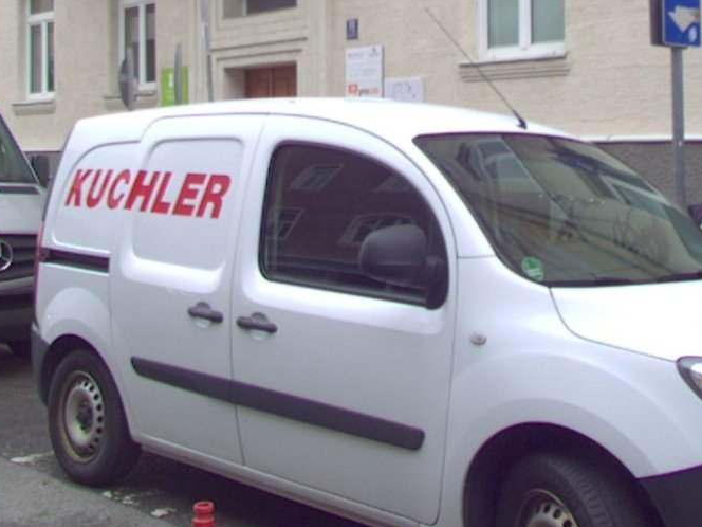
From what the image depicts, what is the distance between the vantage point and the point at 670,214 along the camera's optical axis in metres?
4.63

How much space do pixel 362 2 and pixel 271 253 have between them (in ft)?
28.4

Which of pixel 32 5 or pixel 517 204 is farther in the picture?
pixel 32 5

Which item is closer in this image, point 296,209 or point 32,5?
point 296,209

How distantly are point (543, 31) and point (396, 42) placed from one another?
1863 mm

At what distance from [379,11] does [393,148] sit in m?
8.67

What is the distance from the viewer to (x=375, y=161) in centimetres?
394

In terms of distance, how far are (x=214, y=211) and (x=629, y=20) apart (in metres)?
6.70

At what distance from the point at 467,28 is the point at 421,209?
317 inches

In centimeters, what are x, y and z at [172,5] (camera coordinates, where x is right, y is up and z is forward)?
(-255, 359, 1484)

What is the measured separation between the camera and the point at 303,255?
169 inches

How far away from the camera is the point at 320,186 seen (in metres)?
4.05

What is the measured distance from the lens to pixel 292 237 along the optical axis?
4297mm

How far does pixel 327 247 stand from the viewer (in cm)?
438

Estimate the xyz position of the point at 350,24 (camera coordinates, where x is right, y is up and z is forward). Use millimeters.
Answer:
(-8, 2778, 12421)

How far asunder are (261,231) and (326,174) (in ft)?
1.13

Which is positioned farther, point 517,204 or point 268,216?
point 268,216

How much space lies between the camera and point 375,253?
3951 millimetres

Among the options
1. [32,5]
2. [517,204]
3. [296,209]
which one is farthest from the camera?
[32,5]

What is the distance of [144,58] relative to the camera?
15818 millimetres

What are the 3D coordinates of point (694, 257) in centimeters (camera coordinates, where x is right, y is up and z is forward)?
(146, 3, 450)

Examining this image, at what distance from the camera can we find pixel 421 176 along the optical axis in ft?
11.8

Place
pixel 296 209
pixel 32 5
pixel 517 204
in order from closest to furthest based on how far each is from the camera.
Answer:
pixel 517 204
pixel 296 209
pixel 32 5
